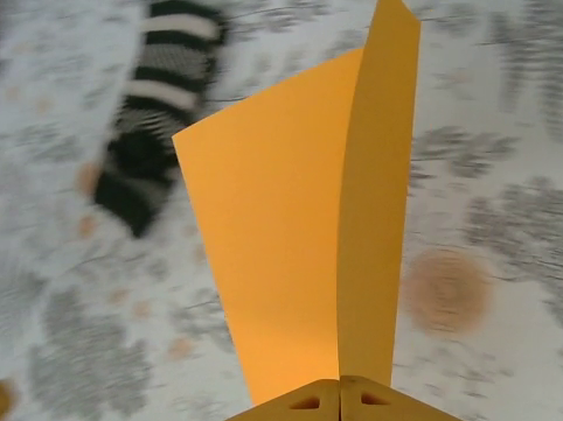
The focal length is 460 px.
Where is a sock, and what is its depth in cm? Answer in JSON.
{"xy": [185, 32], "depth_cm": 30.0}
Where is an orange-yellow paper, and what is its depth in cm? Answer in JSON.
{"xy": [296, 172], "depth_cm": 10.9}
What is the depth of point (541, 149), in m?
0.202
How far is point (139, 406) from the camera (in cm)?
31.8
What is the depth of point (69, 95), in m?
0.392
